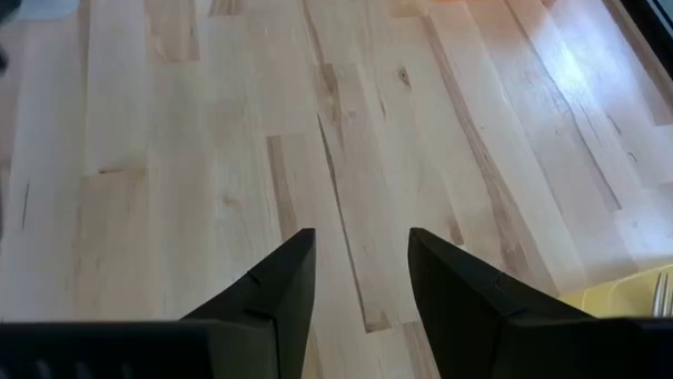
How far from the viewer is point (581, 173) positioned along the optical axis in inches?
11.97

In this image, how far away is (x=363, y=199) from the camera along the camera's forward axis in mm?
274

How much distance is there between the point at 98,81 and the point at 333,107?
18.7cm

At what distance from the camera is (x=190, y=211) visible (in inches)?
10.04

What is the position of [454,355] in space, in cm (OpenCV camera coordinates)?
(2.5, 3.6, 7.8)

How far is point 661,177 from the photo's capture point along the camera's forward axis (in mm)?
312

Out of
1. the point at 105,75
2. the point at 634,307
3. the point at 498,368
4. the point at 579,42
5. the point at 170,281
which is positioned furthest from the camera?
the point at 579,42

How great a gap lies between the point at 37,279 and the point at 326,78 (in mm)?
250

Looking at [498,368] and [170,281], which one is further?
[170,281]

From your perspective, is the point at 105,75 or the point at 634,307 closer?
the point at 634,307

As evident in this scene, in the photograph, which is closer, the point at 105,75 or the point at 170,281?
the point at 170,281

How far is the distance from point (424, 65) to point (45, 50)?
317 millimetres

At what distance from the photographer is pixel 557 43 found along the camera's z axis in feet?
1.18

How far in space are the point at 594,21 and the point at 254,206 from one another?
400 millimetres

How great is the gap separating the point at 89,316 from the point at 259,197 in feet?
0.42

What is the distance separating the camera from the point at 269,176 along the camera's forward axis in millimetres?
272

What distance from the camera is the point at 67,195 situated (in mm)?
249

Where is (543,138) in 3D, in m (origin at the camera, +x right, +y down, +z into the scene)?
(0.180, -0.045, 0.313)

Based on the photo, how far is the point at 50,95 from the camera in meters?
0.28

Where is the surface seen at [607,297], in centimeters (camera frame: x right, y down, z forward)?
(20.0, 7.9, 26.4)

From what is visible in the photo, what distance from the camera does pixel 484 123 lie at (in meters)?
0.31

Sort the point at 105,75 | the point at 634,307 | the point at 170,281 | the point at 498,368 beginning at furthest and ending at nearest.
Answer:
the point at 105,75 → the point at 634,307 → the point at 170,281 → the point at 498,368

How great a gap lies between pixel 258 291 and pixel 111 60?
1.010 ft
